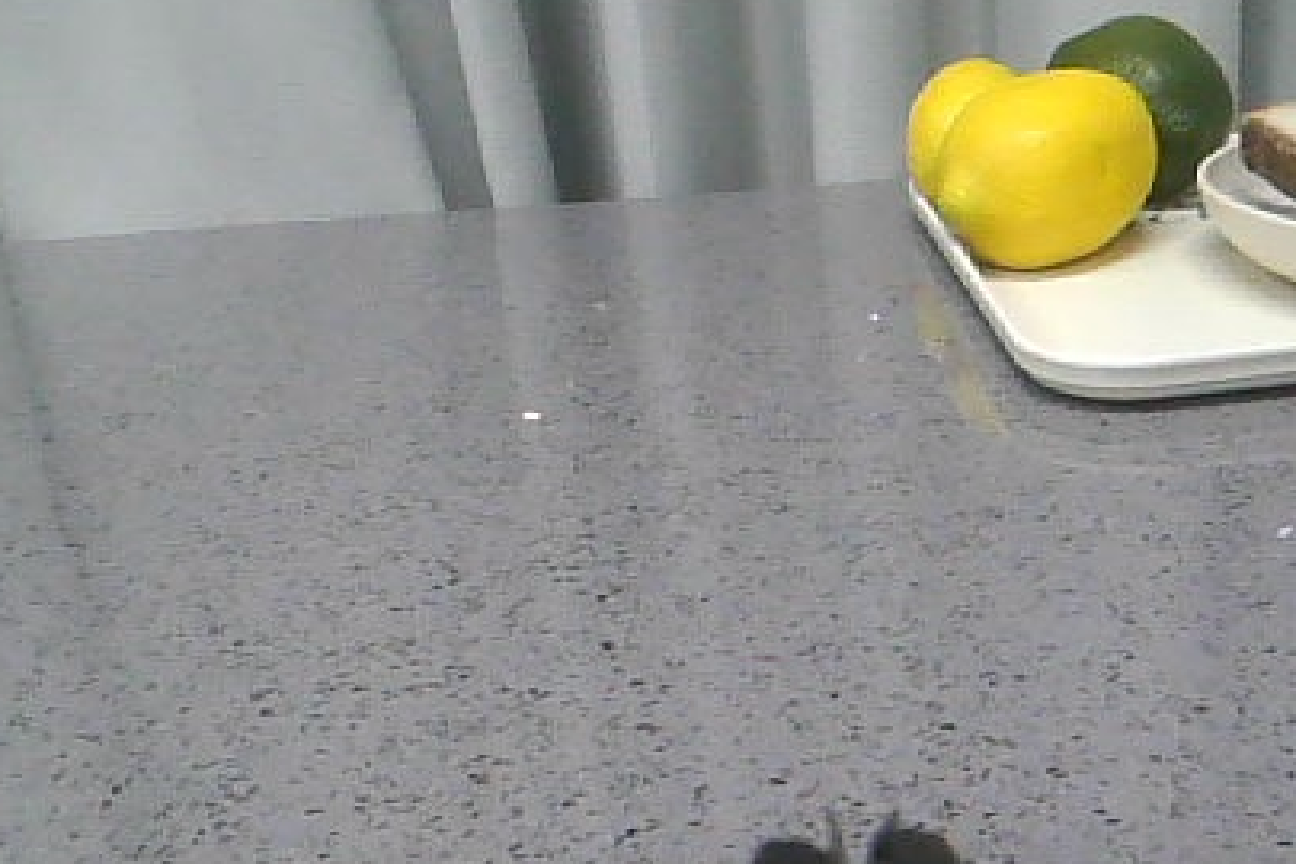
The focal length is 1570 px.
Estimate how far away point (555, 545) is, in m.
0.362
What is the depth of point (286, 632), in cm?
33.2
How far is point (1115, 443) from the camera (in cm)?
39.3
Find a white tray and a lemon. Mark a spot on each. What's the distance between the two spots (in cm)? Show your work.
White tray: pixel (1166, 315), depth ≈ 48.2 cm
Lemon: pixel (1044, 164), depth ≈ 50.3 cm
Difference across the image ≈ 6.2 cm
Depth difference = 50.3 - 48.2 = 2.1 cm
Distance = sqrt(difference across the image^2 + depth difference^2) = sqrt(6.2^2 + 2.1^2) = 6.5 cm
